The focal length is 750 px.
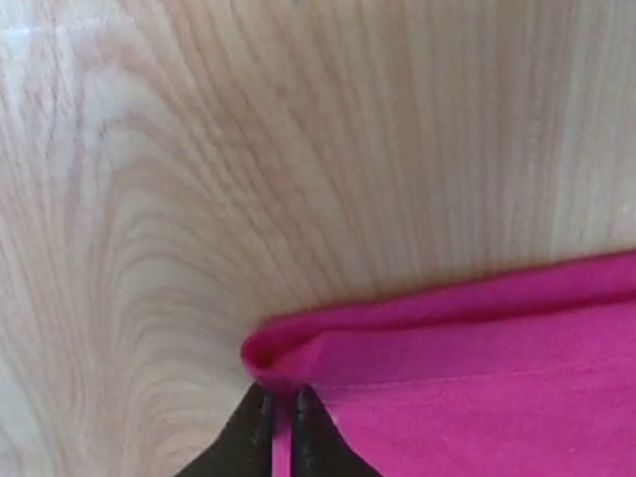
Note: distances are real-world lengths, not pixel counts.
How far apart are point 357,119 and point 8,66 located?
50 millimetres

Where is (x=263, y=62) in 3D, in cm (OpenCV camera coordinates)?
(-0.8, -2.5, 10.8)

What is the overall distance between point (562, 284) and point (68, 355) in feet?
0.30

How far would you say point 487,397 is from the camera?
0.15 meters

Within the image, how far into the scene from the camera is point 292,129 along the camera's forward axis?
0.374ft

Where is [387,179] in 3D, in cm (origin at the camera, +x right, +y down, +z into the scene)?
(1.1, -0.9, 12.1)

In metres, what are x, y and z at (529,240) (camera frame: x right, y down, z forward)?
(0.036, 0.001, 0.130)

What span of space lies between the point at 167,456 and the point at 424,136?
0.09 metres

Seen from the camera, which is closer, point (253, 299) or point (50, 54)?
point (50, 54)

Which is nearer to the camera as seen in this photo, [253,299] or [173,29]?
[173,29]

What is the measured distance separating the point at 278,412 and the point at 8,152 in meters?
0.07

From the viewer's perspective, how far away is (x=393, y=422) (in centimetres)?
15.4

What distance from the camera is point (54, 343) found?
0.14 meters

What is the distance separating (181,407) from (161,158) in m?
0.06

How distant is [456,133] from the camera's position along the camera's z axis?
11.7 centimetres

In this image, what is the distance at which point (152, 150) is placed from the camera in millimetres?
114

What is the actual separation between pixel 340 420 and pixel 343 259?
0.134 feet

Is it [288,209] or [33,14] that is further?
[288,209]

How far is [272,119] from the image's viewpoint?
113 mm

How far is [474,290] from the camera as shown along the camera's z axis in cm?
13.4

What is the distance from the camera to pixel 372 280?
133mm
